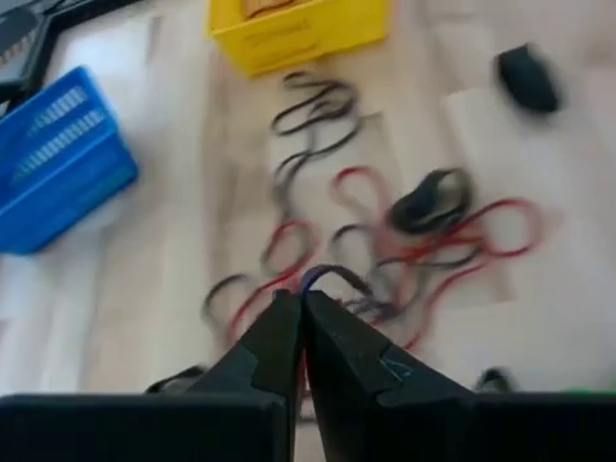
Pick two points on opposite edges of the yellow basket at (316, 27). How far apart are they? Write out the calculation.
Physical span ≈ 13.5 cm
Opposite edges: (214, 37), (381, 37)
Span in pixels = 381 - 214 = 167 px
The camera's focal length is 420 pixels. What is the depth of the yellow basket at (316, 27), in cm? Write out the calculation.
Distance from the camera = focal length * physical span / span in pixels = 420 * 13.5 / 167 = 34.0 cm
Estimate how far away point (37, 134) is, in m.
0.38
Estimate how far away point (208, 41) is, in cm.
41.6
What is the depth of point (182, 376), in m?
0.25
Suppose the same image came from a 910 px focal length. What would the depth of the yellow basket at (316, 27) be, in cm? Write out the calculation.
Distance from the camera = focal length * physical span / span in pixels = 910 * 13.5 / 167 = 73.6 cm
